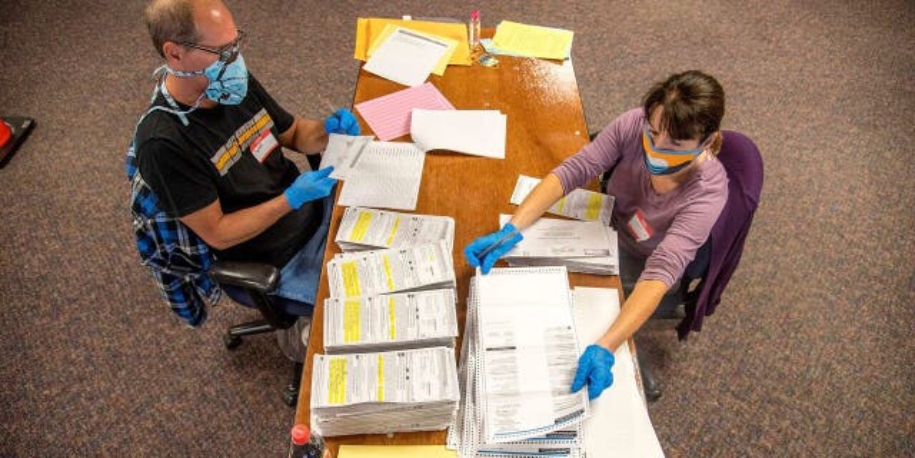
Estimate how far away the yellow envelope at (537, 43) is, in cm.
195.1
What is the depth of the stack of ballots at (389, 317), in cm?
114.1
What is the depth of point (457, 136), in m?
1.65
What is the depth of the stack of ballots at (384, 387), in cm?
105.2
